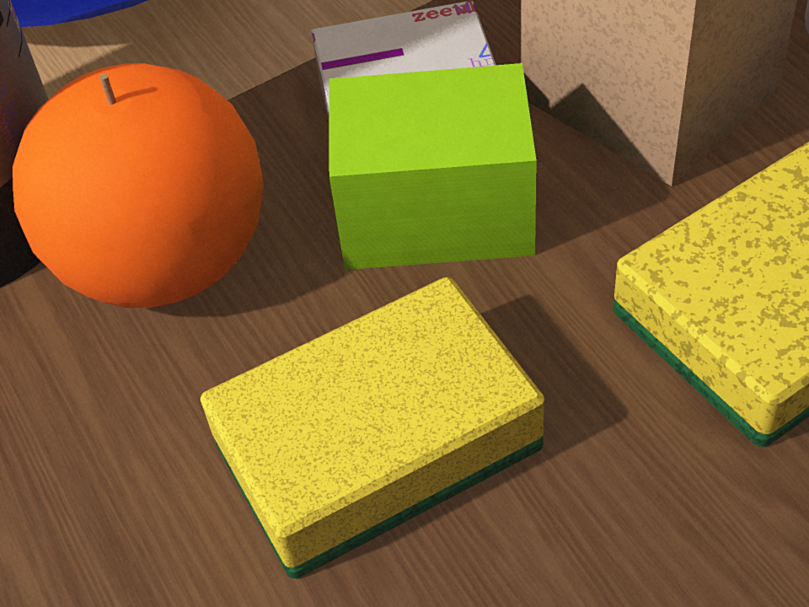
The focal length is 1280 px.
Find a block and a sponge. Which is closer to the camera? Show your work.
Block: pixel (432, 166), depth ≈ 40.4 cm
Sponge: pixel (373, 424), depth ≈ 36.6 cm
Compare the depths: 36.6 < 40.4
Closer: sponge
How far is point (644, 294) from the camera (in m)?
0.395
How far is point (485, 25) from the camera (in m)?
0.515
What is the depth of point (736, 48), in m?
0.430
